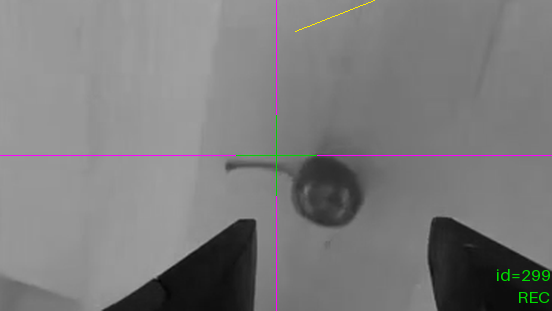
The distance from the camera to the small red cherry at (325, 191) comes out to 0.159 metres.
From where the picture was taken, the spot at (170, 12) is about 0.170 metres away.
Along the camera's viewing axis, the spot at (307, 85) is 0.167 metres out.
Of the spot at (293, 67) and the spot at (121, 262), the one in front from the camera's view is the spot at (293, 67).
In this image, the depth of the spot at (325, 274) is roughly 0.185 metres.
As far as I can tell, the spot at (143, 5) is 0.171 metres from the camera.
